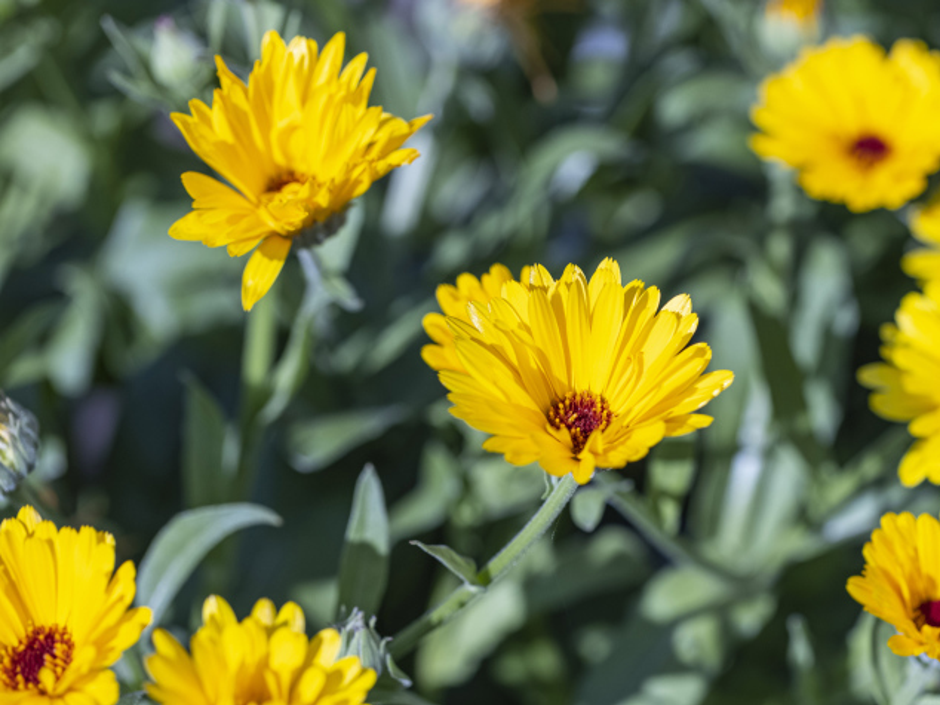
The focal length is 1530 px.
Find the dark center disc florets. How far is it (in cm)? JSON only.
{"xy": [580, 416], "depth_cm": 29.3}
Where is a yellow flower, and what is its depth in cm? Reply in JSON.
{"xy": [571, 367], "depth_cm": 29.2}
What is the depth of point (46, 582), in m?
0.280
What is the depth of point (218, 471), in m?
0.394
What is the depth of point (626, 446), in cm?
27.1
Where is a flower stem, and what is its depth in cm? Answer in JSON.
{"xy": [490, 569], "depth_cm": 30.0}
